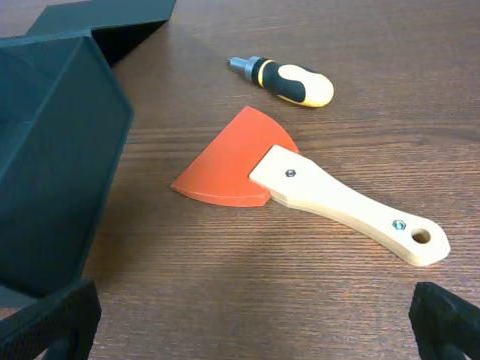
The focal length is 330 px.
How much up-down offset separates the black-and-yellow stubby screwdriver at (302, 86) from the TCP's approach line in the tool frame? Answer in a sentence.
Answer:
Relative to where the jaws point in the wrist view, the black-and-yellow stubby screwdriver at (302, 86) is 0.030 m up.
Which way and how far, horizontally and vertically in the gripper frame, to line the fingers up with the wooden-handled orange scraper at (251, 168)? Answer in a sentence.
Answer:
To line the gripper up with the wooden-handled orange scraper at (251, 168) in its own frame, it should move 0.003 m left and 0.020 m down.
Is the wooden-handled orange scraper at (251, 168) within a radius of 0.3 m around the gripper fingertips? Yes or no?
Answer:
Yes.
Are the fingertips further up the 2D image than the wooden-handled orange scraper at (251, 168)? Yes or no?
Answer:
No.
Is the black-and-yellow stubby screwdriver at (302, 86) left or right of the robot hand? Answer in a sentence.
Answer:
Measured against the claw, the black-and-yellow stubby screwdriver at (302, 86) lies right.
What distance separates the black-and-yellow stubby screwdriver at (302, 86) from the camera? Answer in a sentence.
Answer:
The black-and-yellow stubby screwdriver at (302, 86) lies at roughly 0.260 m from the camera.
